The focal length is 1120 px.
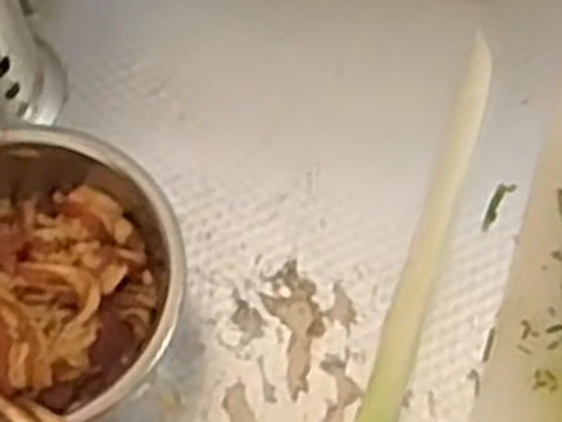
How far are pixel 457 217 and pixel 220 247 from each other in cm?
16.2

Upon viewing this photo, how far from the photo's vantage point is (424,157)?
777 millimetres

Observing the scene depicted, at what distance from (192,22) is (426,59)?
0.581 feet

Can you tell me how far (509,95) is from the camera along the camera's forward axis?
2.653 ft

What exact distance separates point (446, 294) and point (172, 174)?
0.204m

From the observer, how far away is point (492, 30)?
823 mm

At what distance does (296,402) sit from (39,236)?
0.190m

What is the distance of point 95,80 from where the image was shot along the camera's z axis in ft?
2.666

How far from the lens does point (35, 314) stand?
0.676 m

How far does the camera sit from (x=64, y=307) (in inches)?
26.81

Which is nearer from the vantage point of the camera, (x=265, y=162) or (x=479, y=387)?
(x=479, y=387)

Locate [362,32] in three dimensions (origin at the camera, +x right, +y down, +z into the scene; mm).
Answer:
(61, -132, 828)

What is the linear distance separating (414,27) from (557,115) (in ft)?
0.413

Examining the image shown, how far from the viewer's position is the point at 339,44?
32.45 inches

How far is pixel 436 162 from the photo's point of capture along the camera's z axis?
0.775 metres

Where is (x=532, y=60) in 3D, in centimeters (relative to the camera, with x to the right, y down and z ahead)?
(18.6, -11.0, 81.7)

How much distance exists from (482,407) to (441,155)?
0.182 m

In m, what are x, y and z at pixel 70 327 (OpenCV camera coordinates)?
(-0.125, 0.070, 0.670)

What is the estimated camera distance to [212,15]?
0.844 m
